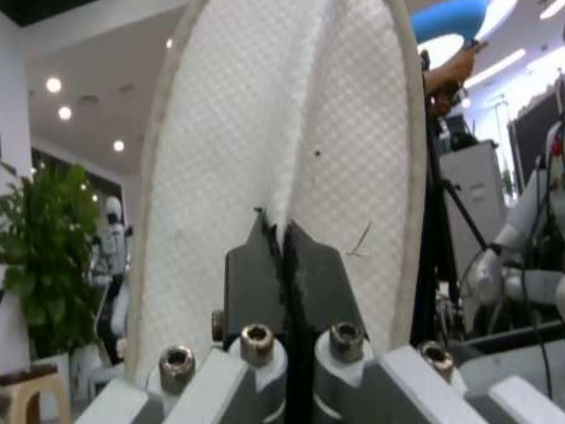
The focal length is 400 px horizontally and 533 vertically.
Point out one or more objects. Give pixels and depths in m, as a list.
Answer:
- white slipper (279, 131): 0.168 m

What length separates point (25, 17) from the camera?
370.9cm

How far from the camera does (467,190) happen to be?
2360 mm

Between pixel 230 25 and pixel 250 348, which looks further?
pixel 230 25

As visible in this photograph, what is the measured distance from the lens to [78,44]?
3766mm

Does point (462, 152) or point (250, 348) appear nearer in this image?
point (250, 348)

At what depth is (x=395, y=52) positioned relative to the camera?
0.189 meters

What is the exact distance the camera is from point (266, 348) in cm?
9.1

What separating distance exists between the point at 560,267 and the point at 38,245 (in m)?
3.078

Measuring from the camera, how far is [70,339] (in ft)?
9.214

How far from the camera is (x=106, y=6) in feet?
12.314

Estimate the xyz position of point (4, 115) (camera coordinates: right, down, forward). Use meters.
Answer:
(-2.415, -0.637, 3.268)

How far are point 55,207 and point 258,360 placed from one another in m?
3.437

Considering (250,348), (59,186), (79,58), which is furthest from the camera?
(79,58)

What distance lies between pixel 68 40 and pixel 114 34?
0.441 meters

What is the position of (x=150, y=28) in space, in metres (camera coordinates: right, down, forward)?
(-1.295, -1.348, 3.868)

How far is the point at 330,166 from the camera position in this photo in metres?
0.169

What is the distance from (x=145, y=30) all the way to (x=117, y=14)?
0.276m
